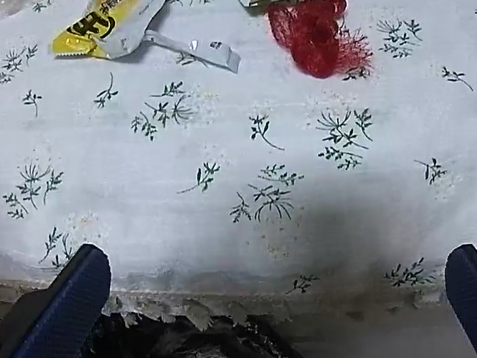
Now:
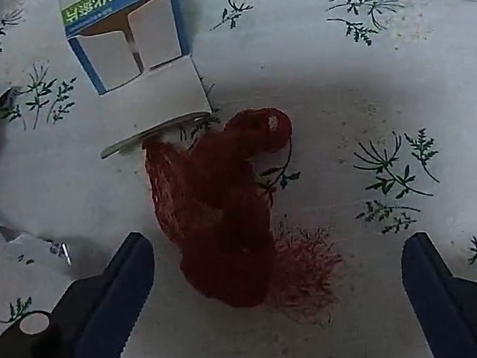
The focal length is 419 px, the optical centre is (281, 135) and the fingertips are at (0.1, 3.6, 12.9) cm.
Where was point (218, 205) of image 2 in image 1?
[312, 25]
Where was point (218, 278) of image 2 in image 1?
[309, 60]
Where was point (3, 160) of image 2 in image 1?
[168, 18]
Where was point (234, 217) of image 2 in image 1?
[321, 30]
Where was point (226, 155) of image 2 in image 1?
[318, 6]
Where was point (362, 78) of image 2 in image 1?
out of view
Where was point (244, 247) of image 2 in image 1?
[326, 41]
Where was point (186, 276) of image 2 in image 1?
[291, 62]
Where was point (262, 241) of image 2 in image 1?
[334, 42]
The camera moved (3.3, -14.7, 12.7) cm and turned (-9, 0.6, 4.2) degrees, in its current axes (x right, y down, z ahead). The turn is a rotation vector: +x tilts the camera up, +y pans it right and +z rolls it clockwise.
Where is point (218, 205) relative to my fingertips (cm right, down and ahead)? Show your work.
In image 1: (312, 25)
Lens distortion: small
Corrected for the turn = (312, 25) rotated by (9, -0.6, -4.2) degrees = (298, -51)
Parallax in y = -51 - 205 = -256 px
Pixels from centre = -51 - 135 = -186 px
Depth = (focal length × move down - pixels from centre × move ahead) / parallax = (419 × (-14.7) - (-186) × 12.7) / (-256) = (-6159.3 - (-2362.2)) / (-256) = -3797.1 / (-256) = 14.8 cm
Right of the camera = (x - centre x) × depth / focal length = (218 - 281) × 14.8 / 419 = -2.2 cm
Down from the camera = (y - centre y) × depth / focal length = (205 - 135) × 14.8 / 419 = 2.5 cm
Offset = (right, down, depth) - fingertips = (-2.2, 2.5, 14.8) - (0.1, 3.6, 12.9) = (-2.3, -1.1, 1.9) cm
Between the fingers? no
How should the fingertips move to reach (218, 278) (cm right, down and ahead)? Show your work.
In image 1: (309, 60)
Lens distortion: small
Corrected for the turn = (309, 60) rotated by (9, -0.6, -4.2) degrees = (297, -12)
Parallax in y = -12 - 278 = -290 px
Pixels from centre = -12 - 135 = -147 px
Depth = (focal length × move down - pixels from centre × move ahead) / parallax = (419 × (-14.7) - (-147) × 12.7) / (-290) = (-6159.3 - (-1866.9)) / (-290) = -4292.4 / (-290) = 14.8 cm
Right of the camera ≈ -2.4 cm
Down from the camera ≈ 5.3 cm
Offset = (right, down, depth) - fingertips = (-2.4, 5.3, 14.8) - (0.1, 3.6, 12.9) = (-2.5, 1.7, 1.9) cm
Between the fingers? no
